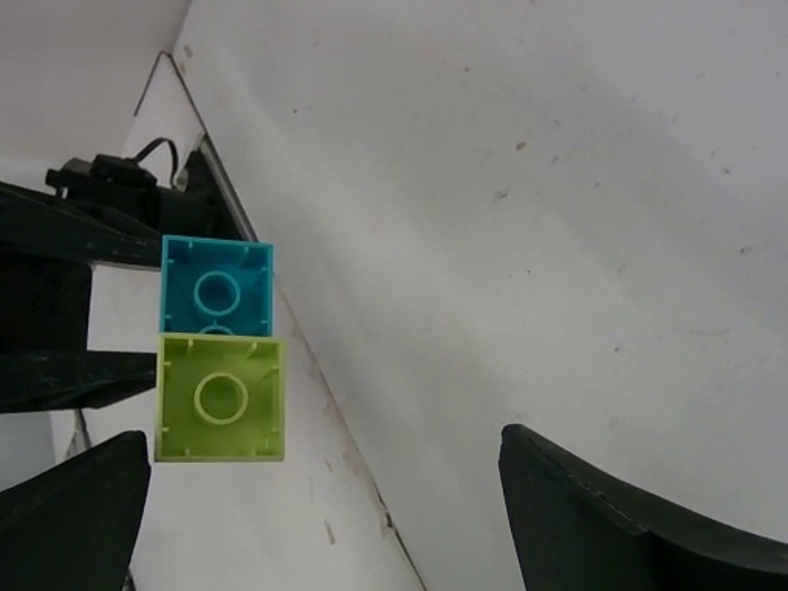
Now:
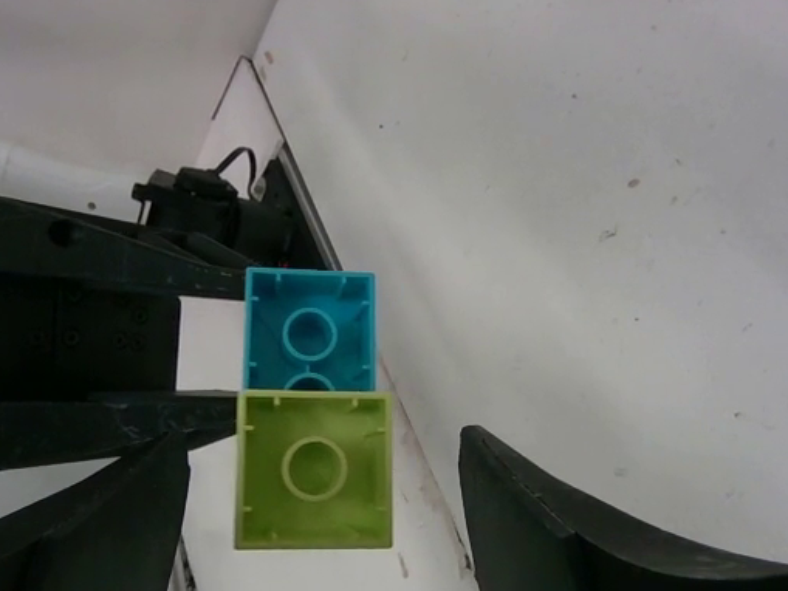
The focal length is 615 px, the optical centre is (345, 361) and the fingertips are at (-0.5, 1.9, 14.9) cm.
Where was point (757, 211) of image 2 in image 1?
[625, 162]
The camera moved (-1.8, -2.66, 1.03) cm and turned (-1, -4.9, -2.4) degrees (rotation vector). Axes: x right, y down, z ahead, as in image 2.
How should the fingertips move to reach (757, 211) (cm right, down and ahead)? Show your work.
Match in image 1: (625, 162)
Lens distortion: small
Corrected for the turn = (625, 162) rotated by (1, 4.9, 2.4) degrees = (702, 154)
Disparity in y = 154 − 211 = -57 px
Pixels from centre = 154 − 361 = -207 px
Depth = (focal length × move down − pixels from centre × move ahead) / disparity = (615 × (-2.66) − (-207) × 1.03) / (-57) = (-1635.9 − (-213.21)) / (-57) = -1422.69 / (-57) = 25.0 cm
Right of the camera ≈ 17.0 cm
Down from the camera ≈ -6.3 cm
From the fingertips = (right, down, depth) − fingertips = (17.0, -6.3, 25.0) − (-0.5, 1.9, 14.9) = (17.5, -8.2, 10.1) cm
Between the fingers? no
